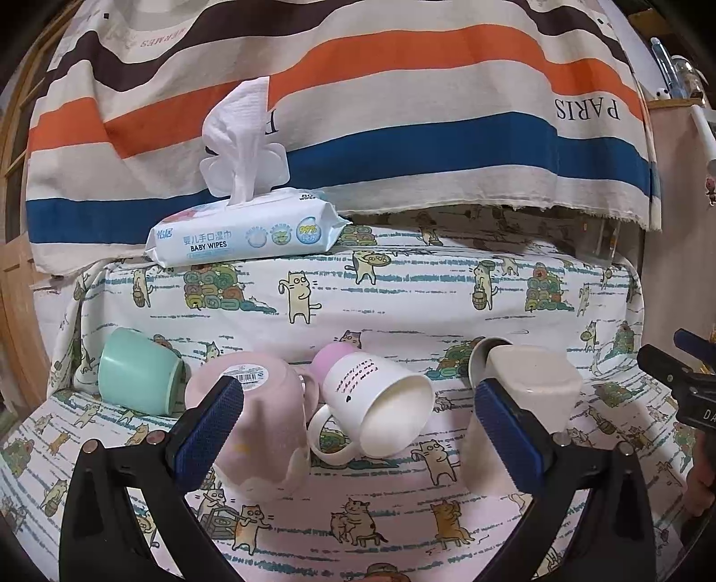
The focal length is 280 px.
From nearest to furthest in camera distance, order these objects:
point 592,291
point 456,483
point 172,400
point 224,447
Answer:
point 224,447 < point 456,483 < point 172,400 < point 592,291

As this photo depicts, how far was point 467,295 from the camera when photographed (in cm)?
27.9

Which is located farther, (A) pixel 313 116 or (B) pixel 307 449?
(A) pixel 313 116

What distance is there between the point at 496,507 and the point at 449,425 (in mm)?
104

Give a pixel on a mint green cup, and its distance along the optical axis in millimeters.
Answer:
[139,376], 216 millimeters

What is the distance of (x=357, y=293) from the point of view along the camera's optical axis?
0.27 metres

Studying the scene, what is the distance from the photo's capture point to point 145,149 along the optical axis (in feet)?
0.76

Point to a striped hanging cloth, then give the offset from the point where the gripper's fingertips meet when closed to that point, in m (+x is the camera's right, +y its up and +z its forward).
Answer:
(358, 112), offset (0.003, 0.256, 0.143)

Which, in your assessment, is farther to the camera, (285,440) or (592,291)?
(592,291)

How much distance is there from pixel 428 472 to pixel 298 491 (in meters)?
0.10

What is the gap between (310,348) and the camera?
0.28 m

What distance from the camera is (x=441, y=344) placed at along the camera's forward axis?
0.30m

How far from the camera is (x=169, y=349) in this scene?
0.876ft

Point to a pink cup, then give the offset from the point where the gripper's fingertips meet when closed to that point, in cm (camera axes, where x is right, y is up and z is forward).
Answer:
[255,412], offset (-5.7, -3.0, 1.0)

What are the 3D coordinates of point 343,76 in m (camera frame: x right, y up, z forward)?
(-0.015, 0.267, 0.251)

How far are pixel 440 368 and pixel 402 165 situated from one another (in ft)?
0.83

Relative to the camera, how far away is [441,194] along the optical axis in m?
0.31

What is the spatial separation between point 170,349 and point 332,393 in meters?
0.22

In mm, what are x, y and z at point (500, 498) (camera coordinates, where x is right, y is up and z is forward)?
(110, -152, 147)

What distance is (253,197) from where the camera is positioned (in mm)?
284

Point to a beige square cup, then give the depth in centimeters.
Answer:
[528, 390], 13.0 centimeters
